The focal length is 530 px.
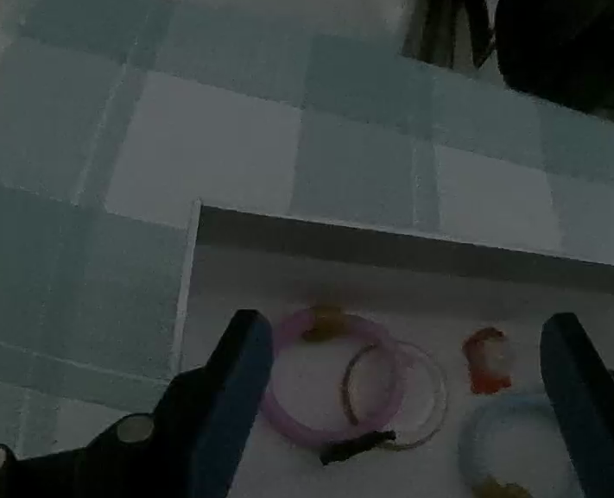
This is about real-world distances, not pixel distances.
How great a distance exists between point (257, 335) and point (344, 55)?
198 millimetres

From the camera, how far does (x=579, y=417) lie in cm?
8.3

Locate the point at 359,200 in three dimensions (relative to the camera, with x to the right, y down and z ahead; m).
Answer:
(0.023, -0.021, 0.232)

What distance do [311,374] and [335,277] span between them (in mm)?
38

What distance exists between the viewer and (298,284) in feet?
0.599

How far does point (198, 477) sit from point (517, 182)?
0.238 m

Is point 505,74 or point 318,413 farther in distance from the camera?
point 505,74

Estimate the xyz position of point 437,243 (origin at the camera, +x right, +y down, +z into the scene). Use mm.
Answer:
(40, -1, 159)

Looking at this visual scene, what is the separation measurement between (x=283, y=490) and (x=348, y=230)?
0.300 ft

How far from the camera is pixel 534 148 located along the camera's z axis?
280mm

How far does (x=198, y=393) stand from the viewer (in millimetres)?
92

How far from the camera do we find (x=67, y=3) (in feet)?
0.754

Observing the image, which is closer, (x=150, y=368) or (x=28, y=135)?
(x=150, y=368)

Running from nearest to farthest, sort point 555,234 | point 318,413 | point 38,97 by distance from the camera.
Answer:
point 318,413 < point 38,97 < point 555,234

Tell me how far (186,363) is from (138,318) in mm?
24

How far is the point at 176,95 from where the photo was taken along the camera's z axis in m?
0.227

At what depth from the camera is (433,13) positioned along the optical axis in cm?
97.8

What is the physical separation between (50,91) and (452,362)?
0.673ft

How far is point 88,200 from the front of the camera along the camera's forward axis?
0.640 feet

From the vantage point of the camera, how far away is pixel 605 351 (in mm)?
202

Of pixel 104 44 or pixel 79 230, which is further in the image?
pixel 104 44

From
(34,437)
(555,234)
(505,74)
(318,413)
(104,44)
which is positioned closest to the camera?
(34,437)

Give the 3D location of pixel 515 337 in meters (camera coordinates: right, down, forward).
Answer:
(0.088, 0.040, 0.215)
